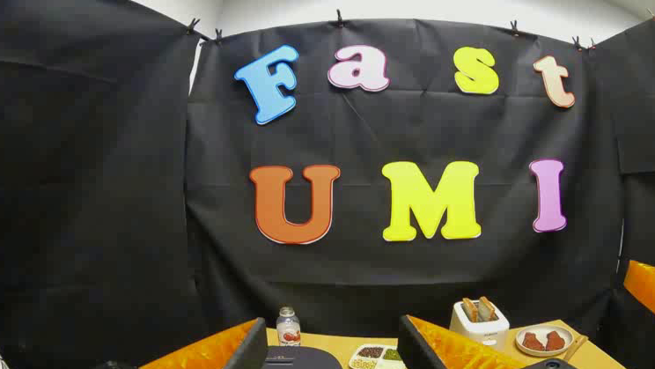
> Tell me which of the spot at (320, 356) and the small bottle @ (288, 327) sits nearer to the lens. Return JSON.
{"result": "spot at (320, 356)"}
> How far into the scene is the spot at (406, 296), counting from the camera? Answer in inches. Return JSON.
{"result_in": 32.8}
> 45 inches — is the white toaster @ (480, 321) closer than that to the camera? Return JSON.
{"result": true}
> Camera-wise, the spot at (334, 230) or the spot at (459, 367), which is closer? Return JSON.
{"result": "spot at (459, 367)"}
> the spot at (355, 17) vs the spot at (547, 163), which is further away
Return JSON.
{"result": "spot at (355, 17)"}
> What's the distance to the spot at (229, 62) from the camera position? Answer in inches. Return JSON.
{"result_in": 40.0}
